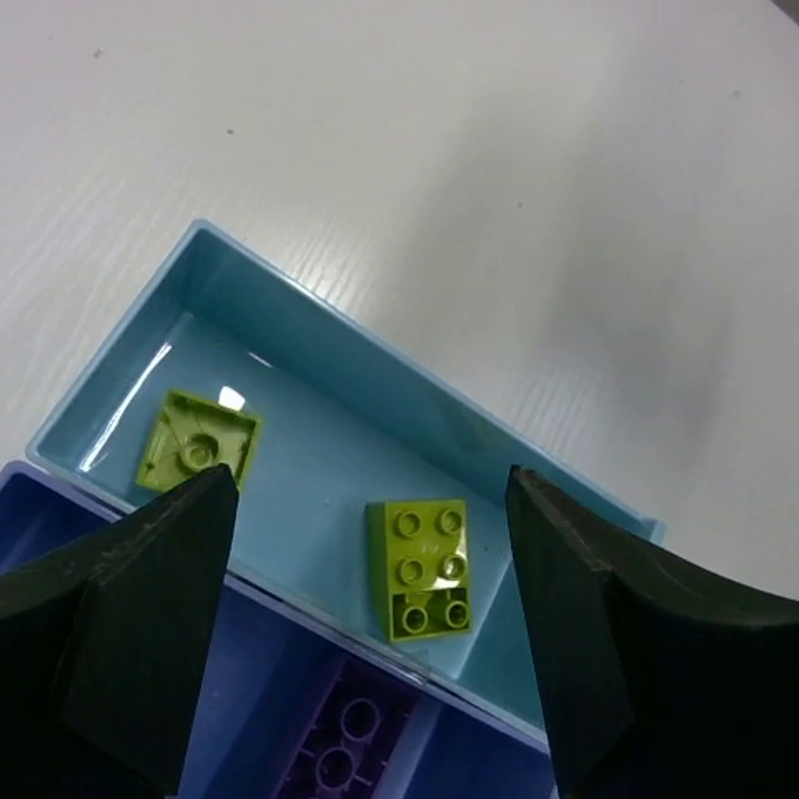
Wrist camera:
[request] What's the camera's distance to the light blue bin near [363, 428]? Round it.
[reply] Approximately 10 in.
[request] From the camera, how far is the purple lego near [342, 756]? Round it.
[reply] Approximately 8 in.
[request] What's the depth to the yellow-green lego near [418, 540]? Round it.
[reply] Approximately 9 in.
